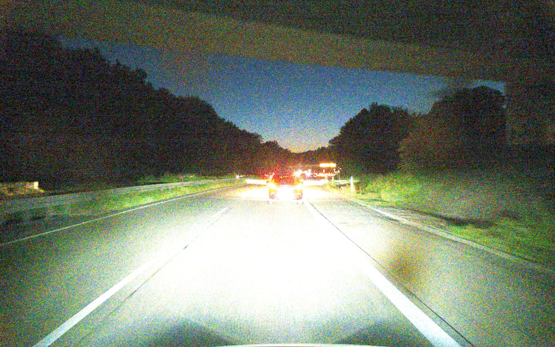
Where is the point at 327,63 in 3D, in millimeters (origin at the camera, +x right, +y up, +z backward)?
(1844, 4126, -18862)

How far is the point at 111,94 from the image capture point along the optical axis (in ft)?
218

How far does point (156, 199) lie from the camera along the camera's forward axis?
23.8 m

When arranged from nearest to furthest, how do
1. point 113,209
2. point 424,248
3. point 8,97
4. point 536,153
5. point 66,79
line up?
point 424,248 < point 113,209 < point 536,153 < point 8,97 < point 66,79

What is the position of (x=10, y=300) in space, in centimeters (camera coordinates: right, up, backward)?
(-317, -144, -546)

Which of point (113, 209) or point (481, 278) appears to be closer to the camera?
point (481, 278)

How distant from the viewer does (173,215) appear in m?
16.3

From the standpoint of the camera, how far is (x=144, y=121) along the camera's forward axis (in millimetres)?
69876

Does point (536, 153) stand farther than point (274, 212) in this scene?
Yes

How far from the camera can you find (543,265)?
26.5 ft

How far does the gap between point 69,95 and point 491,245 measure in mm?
61718

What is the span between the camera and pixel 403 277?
7125mm

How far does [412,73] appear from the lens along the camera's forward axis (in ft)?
69.5

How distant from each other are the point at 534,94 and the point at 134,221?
20.5 metres

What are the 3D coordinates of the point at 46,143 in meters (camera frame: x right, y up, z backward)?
(-30.23, 3.34, -59.88)

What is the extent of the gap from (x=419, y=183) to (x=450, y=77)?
7.12 meters

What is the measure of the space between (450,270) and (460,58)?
1213cm

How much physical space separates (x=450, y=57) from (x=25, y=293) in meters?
15.9

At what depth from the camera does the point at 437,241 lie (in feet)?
36.5

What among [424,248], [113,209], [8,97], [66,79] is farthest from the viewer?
[66,79]

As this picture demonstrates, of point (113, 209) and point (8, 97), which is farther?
point (8, 97)

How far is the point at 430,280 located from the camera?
22.7ft

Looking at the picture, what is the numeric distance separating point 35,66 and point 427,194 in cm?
4937
